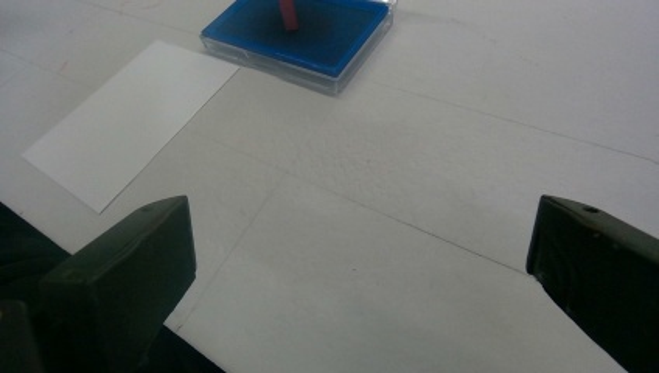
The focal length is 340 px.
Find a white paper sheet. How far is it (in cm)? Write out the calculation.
Location: (97, 149)
Edges: (60, 184), (192, 52)
Apparent span = √((192 - 60)² + (184 - 52)²) = 187 px
True span ≈ 14.7 cm
Depth = focal length · true span / apparent span = 340 · 14.7 / 187 = 26.7 cm
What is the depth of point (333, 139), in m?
0.22
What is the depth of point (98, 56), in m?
0.32
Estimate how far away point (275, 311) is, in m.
0.17
